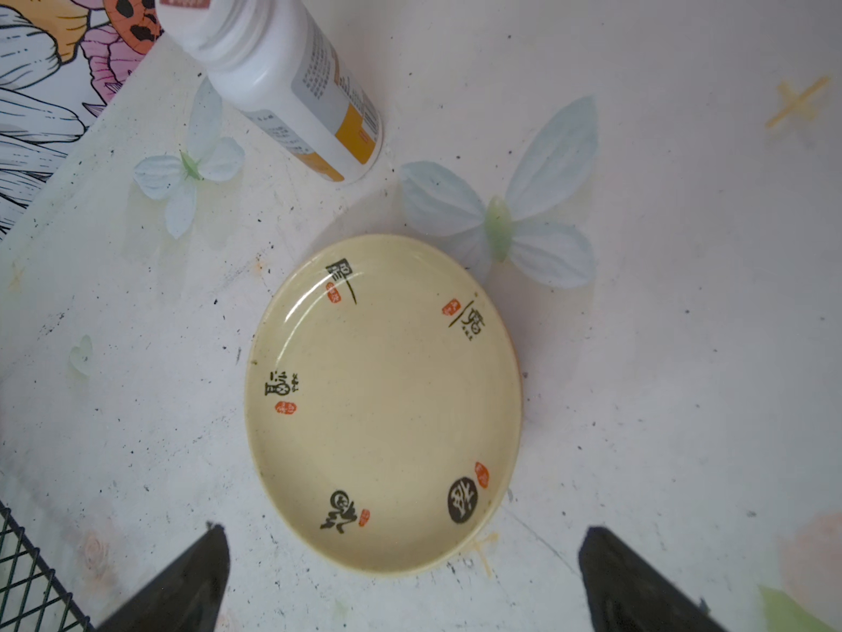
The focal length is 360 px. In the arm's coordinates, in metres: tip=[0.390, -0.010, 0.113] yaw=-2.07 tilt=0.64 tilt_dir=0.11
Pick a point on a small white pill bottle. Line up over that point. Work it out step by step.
Small white pill bottle: pixel (291, 84)
Spot straight below the gripper: (467, 467)
Error right in the picture: about -0.061 m
Error up in the picture: about 0.154 m
Picture right, in the arm's axes = (cos(yaw), sin(yaw)) = (cos(-2.07), sin(-2.07)) = (-0.479, -0.878)
Picture up, in the arm's axes = (-sin(yaw), cos(yaw)) = (0.878, -0.479)
Move = error right * picture right + error up * picture up = -0.061 * (-0.479, -0.878) + 0.154 * (0.878, -0.479) = (0.164, -0.020) m
New position = tip + move = (0.390, -0.010) + (0.164, -0.020) = (0.554, -0.030) m
Length of the move = sqrt(0.164^2 + (-0.020)^2) = 0.165 m
Lined up already (within 0.02 m)? 0.165 >= 0.02, so no
